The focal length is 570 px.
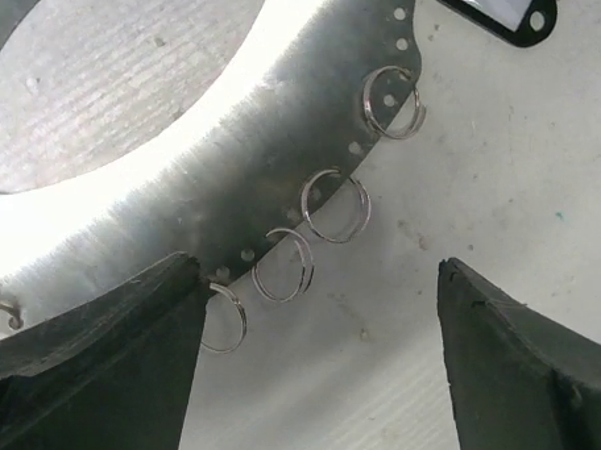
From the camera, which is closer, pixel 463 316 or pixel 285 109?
pixel 463 316

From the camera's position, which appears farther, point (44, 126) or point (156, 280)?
point (44, 126)

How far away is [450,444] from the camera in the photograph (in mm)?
205

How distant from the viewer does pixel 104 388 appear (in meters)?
0.090

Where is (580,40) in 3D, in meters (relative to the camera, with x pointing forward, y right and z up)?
(0.186, 0.096, 0.063)

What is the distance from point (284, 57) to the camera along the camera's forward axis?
0.176 meters

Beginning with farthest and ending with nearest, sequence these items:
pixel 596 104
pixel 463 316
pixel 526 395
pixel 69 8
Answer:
pixel 596 104 → pixel 69 8 → pixel 463 316 → pixel 526 395

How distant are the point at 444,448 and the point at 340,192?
3.97 inches

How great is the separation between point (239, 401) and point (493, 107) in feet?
0.427

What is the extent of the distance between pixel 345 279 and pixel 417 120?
0.189 ft

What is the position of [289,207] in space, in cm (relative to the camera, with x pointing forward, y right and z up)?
(18.4, -0.3, 0.6)

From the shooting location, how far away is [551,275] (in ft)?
0.652

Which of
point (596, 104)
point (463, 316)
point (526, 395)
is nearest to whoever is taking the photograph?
point (526, 395)

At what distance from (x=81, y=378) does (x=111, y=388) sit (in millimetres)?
11

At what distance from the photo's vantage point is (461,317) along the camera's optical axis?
0.116 meters

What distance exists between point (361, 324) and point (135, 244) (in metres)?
0.078

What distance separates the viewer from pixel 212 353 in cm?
19.0

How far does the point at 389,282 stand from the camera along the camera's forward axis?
7.57 inches

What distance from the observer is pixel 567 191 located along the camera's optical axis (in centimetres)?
19.4

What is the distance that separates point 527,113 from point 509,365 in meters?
0.129

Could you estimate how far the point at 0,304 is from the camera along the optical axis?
180 mm

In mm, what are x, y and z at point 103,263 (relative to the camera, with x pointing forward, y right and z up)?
(181, -61, -12)
